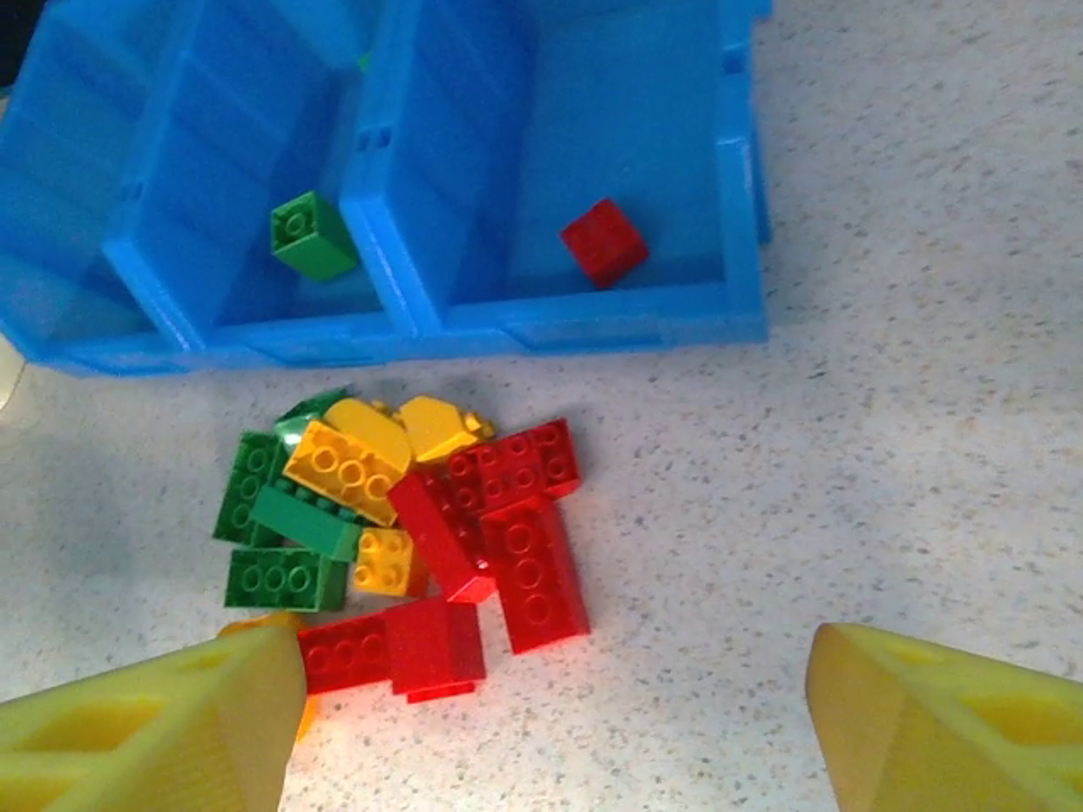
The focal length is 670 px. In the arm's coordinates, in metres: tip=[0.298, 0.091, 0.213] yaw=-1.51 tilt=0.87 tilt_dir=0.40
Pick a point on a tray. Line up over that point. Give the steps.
Tray: pixel (559, 313)
Where the gripper would land: (736, 651)
Offset right in the picture ≈ -0.053 m
Offset up in the picture ≈ 0.137 m
Picture right, in the arm's axes = (cos(yaw), sin(yaw)) = (cos(-1.51), sin(-1.51)) = (0.061, -0.998)
Picture up, in the arm's axes = (-sin(yaw), cos(yaw)) = (0.998, 0.061)
Move = offset right × picture right + offset up × picture up = -0.053 × (0.061, -0.998) + 0.137 × (0.998, 0.061) = (0.133, 0.061) m
Goal = tip + move = (0.298, 0.091) + (0.133, 0.061) = (0.431, 0.152) m
Distance to move = √(0.133² + 0.061²) = 0.146 m
Lined up before the move (within 0.02 m)? 0.146 ≥ 0.02, so no
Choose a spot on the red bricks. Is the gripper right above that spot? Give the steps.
Red bricks: pixel (533, 567)
Where the gripper would land: (736, 651)
Offset right in the picture ≈ -0.081 m
Offset up in the picture ≈ 0.036 m
Picture right, in the arm's axes = (cos(yaw), sin(yaw)) = (cos(-1.51), sin(-1.51)) = (0.061, -0.998)
Picture up, in the arm's axes = (-sin(yaw), cos(yaw)) = (0.998, 0.061)
Move = offset right × picture right + offset up × picture up = -0.081 × (0.061, -0.998) + 0.036 × (0.998, 0.061) = (0.031, 0.083) m
Goal = tip + move = (0.298, 0.091) + (0.031, 0.083) = (0.329, 0.174) m
Distance to move = √(0.031² + 0.083²) = 0.089 m
Lined up (within 0.02 m)? 0.089 ≥ 0.02, so no
